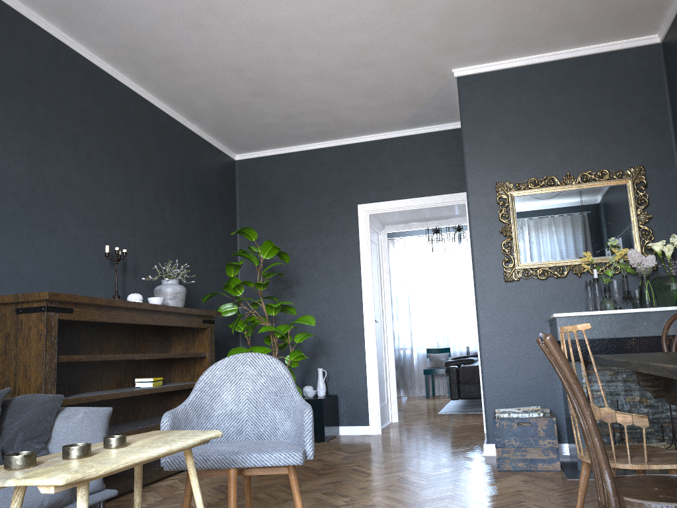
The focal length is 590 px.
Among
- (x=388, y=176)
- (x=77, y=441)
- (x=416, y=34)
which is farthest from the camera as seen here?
(x=388, y=176)

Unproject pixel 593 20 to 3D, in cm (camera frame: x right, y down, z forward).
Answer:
(178, -170, 409)

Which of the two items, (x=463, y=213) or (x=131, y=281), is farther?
(x=463, y=213)

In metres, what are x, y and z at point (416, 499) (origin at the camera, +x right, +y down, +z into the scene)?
(0.42, 1.26, 3.13)

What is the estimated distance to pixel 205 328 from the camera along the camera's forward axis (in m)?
4.71

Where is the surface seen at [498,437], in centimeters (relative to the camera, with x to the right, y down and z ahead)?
(102, 111, 374)

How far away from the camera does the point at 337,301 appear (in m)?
5.95

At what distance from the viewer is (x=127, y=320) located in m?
3.68

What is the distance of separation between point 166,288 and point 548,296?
9.32 ft

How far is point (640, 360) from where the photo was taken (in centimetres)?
168

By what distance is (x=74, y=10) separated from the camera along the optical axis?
3.70 metres

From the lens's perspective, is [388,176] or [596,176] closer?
[596,176]

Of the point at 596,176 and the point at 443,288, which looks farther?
the point at 443,288

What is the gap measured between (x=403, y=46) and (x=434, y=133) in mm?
1673

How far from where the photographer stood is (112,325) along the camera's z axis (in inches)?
163

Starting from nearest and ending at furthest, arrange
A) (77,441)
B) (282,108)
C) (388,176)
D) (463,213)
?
(77,441)
(282,108)
(388,176)
(463,213)

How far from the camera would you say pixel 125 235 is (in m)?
4.44

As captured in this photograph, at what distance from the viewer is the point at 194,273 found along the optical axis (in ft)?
17.7

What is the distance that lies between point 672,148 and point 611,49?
34.5 inches

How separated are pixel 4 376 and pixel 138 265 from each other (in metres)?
1.63

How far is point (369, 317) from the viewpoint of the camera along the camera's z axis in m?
5.80

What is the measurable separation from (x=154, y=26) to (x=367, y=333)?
3310 millimetres

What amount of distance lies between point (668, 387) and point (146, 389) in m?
3.02
